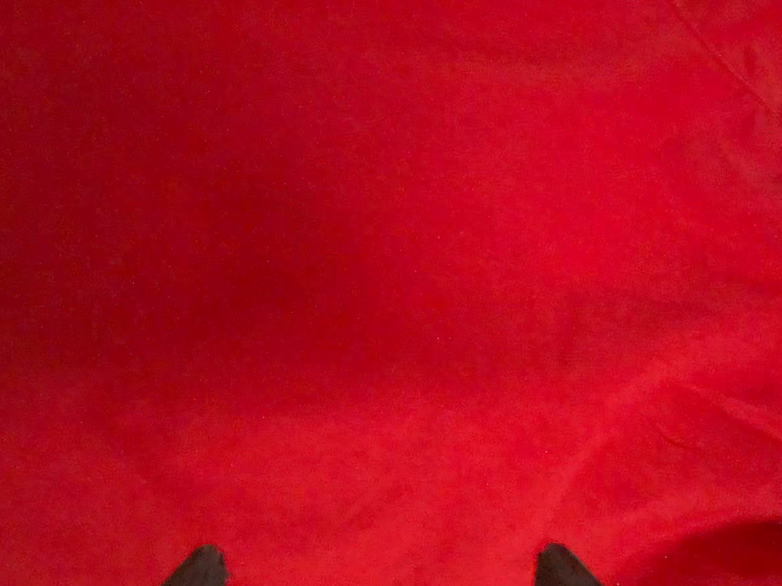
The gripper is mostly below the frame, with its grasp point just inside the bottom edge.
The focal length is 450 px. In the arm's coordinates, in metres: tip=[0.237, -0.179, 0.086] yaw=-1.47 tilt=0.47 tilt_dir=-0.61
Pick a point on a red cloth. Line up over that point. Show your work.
Red cloth: at (369, 263)
Spot straight below the gripper: (308, 461)
Offset right in the picture ≈ 0.021 m
Offset up in the picture ≈ 0.062 m
Picture right, in the arm's axes = (cos(yaw), sin(yaw)) = (cos(-1.47), sin(-1.47)) = (0.101, -0.995)
Picture up, in the arm's axes = (-sin(yaw), cos(yaw)) = (0.995, 0.101)
Move = offset right × picture right + offset up × picture up = 0.021 × (0.101, -0.995) + 0.062 × (0.995, 0.101) = (0.064, -0.015) m
New position = tip + move = (0.237, -0.179) + (0.064, -0.015) = (0.301, -0.194) m
Length of the move = √(0.064² + (-0.015)²) = 0.066 m
Lined up before moving (within 0.02 m)? 0.066 ≥ 0.02, so no
